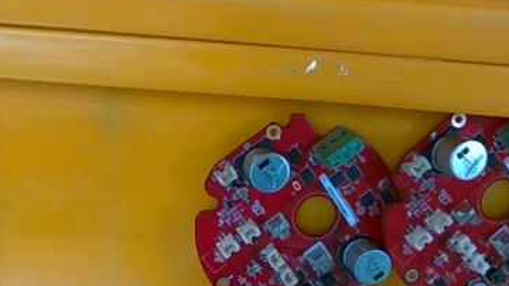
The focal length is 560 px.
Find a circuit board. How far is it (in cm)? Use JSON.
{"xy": [256, 254], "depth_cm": 24.3}
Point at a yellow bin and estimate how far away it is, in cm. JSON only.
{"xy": [58, 20], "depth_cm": 16.1}
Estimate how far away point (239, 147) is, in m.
0.232
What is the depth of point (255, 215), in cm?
23.9
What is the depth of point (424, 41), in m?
0.162
